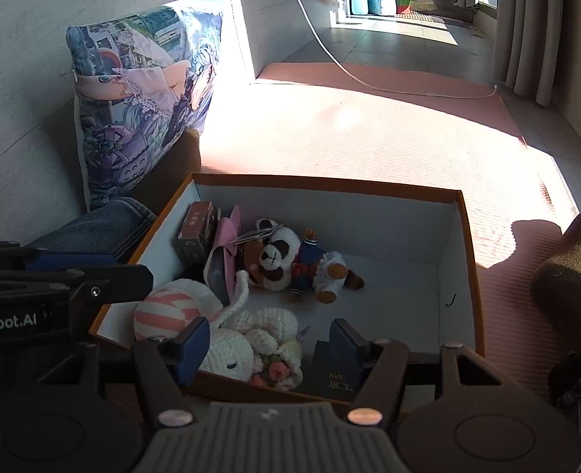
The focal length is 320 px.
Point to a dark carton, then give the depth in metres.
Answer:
(196, 231), 0.330 metres

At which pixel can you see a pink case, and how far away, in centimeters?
(227, 237), 33.7 centimeters

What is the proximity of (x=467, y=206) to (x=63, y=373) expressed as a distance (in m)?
0.502

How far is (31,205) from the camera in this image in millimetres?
369

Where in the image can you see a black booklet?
(334, 378)

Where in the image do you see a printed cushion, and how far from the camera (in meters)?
[146,95], 0.358 meters

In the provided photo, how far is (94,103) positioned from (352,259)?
14.11 inches

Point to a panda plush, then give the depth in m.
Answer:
(274, 259), 0.340 m

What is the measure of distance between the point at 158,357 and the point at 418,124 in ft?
2.216

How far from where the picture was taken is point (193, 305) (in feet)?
0.845

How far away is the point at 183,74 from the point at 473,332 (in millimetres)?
454

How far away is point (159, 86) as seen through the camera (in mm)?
368

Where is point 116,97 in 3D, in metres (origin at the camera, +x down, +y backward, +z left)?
(-0.165, -0.318, 0.198)

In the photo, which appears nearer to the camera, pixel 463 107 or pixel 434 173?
pixel 434 173

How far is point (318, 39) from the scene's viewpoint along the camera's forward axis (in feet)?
3.974

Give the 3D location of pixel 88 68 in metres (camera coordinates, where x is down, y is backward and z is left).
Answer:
(-0.183, -0.266, 0.209)

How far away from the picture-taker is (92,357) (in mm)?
73

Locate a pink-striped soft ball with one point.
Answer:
(168,310)

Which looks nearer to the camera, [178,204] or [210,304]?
[210,304]

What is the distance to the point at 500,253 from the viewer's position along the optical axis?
37.3 cm

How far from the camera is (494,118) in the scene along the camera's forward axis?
63.6 cm

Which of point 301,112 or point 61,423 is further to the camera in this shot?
point 301,112

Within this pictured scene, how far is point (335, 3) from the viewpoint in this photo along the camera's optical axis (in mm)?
1382
